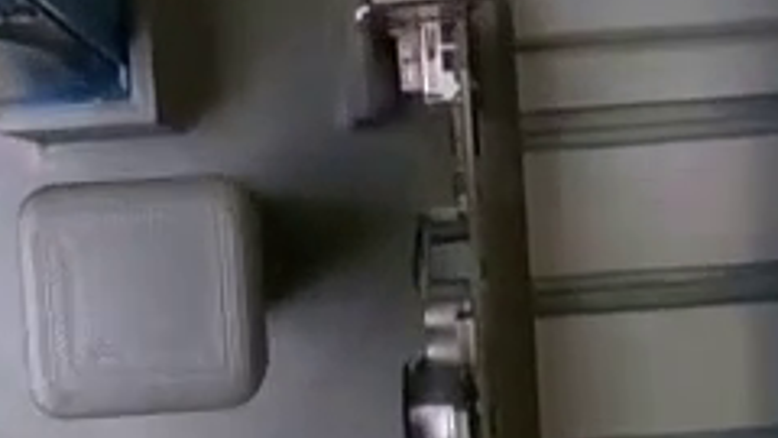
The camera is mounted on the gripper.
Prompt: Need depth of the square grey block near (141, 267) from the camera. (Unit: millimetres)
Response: The square grey block near (141, 267) sits about 156 mm away.

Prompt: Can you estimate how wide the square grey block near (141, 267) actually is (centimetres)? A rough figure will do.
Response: That'd be about 3 cm.

